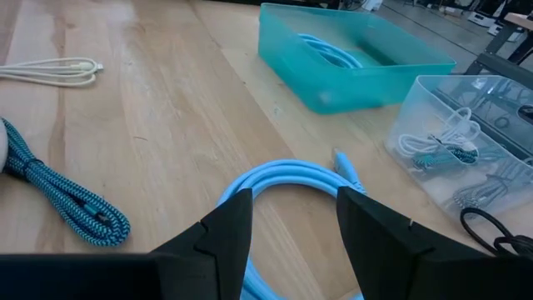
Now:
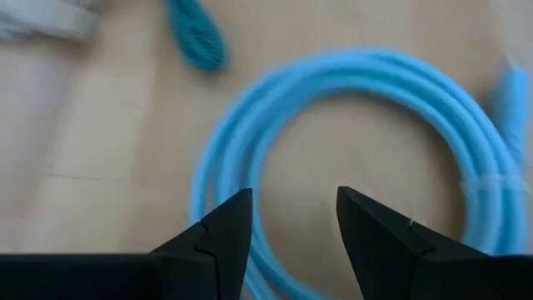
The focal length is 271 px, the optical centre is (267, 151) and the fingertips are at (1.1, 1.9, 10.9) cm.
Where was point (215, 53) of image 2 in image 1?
[116, 231]
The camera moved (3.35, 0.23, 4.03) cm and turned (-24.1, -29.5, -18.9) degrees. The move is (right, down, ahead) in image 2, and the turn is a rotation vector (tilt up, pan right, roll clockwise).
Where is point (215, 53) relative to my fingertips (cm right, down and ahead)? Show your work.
Match in image 1: (116, 231)
Lens distortion: small
Corrected for the turn = (116, 231) rotated by (24.1, 29.5, 18.9) degrees = (272, 87)
Disparity in x = 272 - 215 = 57 px
Pixels from centre = 272 - 267 = 5 px
Depth = (focal length * move right - pixels from centre * move ahead) / disparity = (271 * 3.35 - 5 * 4.03) / 57 = (907.85 - 20.15) / 57 = 887.7 / 57 = 15.6 cm
Right of the camera = (x - centre x) * depth / focal length = (215 - 267) * 15.6 / 271 = -3.0 cm
Down from the camera = (y - centre y) * depth / focal length = (53 - 151) * 15.6 / 271 = -5.6 cm
Offset = (right, down, depth) - fingertips = (-3.0, -5.6, 15.6) - (1.1, 1.9, 10.9) = (-4.1, -7.5, 4.7) cm
Between the fingers? no
